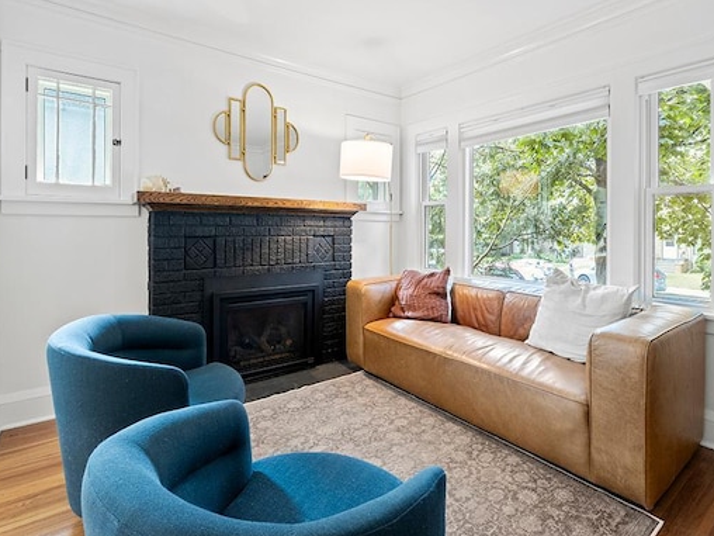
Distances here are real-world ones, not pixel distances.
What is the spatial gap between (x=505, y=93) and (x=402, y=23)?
0.98m

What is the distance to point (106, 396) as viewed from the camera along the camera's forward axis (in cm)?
142

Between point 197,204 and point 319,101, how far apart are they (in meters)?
1.49

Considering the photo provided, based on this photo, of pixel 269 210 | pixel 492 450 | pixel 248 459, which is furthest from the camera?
pixel 269 210

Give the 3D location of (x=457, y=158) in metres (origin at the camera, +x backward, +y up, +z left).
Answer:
(-3.64, 0.96, -0.88)

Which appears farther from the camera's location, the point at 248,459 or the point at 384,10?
the point at 384,10

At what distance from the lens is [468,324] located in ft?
10.5

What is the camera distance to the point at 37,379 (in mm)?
2601

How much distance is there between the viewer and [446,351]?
2548 mm

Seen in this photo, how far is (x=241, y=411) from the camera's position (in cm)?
127

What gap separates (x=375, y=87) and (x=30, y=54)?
2591 millimetres

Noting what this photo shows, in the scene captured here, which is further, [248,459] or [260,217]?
[260,217]

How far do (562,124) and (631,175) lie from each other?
0.62 meters

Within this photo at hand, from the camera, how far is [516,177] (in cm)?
334

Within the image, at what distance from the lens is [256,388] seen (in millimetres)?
3062

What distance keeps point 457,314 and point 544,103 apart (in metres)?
1.67

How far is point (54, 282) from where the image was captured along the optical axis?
258 cm

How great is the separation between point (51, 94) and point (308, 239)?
1.90 m

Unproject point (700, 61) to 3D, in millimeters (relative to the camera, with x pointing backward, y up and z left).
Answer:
(-2198, 1118, -1859)

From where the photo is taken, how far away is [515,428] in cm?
216

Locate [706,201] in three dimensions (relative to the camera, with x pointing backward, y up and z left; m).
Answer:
(-2.28, 0.37, -1.92)

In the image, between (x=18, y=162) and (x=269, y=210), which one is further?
(x=269, y=210)

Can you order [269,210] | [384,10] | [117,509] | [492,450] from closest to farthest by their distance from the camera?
[117,509] → [492,450] → [384,10] → [269,210]
